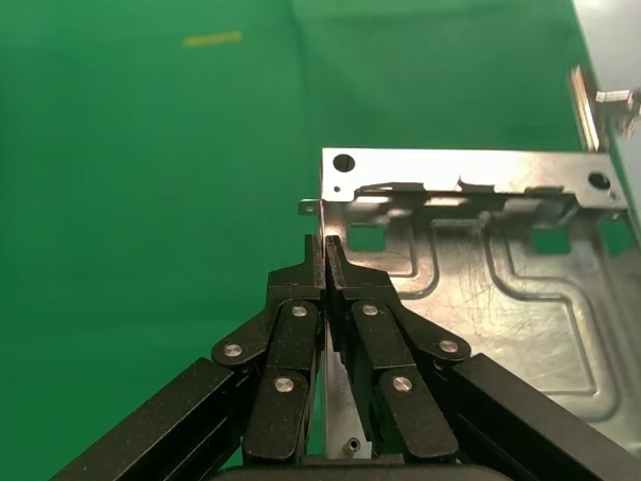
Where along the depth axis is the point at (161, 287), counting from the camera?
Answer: The point at (161, 287) has a depth from the camera of 32cm.
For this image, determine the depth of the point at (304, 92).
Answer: The distance between the lens and the point at (304, 92) is 37cm.
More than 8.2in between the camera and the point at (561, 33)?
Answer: yep
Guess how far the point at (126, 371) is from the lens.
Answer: Seen from the camera, the point at (126, 371) lies at a depth of 30cm.
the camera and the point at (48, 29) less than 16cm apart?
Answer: nope
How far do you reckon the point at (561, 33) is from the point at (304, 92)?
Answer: The Euclidean distance from the point at (561, 33) to the point at (304, 92) measures 22cm.
